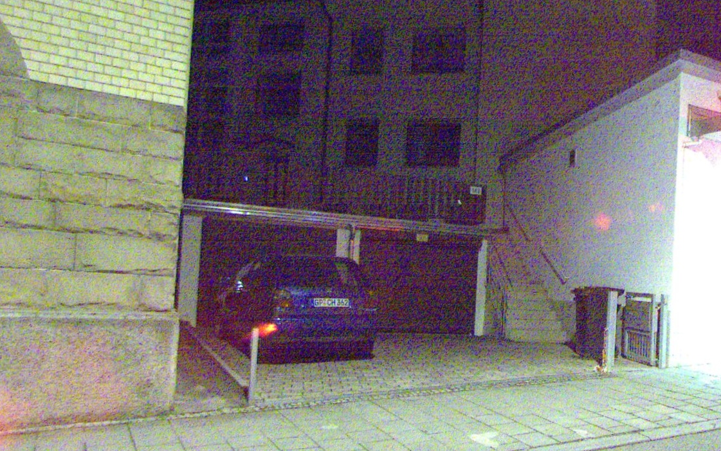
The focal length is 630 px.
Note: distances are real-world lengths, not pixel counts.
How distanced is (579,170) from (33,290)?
9.12 m

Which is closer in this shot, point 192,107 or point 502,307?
point 502,307

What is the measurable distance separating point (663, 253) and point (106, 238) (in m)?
6.95

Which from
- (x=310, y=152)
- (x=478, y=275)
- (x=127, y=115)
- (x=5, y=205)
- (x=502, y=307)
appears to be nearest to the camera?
(x=5, y=205)

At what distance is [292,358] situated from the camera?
8.43 metres

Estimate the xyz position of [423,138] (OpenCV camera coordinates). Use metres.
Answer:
(2.07, -2.67, 20.40)

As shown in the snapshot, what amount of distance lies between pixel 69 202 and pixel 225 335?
5.38m

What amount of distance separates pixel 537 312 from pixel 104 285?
28.8 ft

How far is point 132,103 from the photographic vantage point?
5902 mm

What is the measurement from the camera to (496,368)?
778cm

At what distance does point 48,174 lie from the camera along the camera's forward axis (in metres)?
5.66

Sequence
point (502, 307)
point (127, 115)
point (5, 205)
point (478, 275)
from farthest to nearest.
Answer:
point (478, 275)
point (502, 307)
point (127, 115)
point (5, 205)

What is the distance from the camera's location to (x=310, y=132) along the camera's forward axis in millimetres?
19685

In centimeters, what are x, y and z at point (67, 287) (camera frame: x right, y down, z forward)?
(-238, 51, 569)

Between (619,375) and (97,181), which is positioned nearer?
(97,181)

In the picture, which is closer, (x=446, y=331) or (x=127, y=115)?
(x=127, y=115)

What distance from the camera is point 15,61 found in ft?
18.5

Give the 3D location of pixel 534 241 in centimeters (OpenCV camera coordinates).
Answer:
(388, 33, 1371)

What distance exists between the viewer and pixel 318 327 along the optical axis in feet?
27.0

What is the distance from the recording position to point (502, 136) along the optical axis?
17194 millimetres

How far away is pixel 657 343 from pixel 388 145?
39.3ft

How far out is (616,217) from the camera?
9.93 metres

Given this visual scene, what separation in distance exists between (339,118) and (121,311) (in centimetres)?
1462
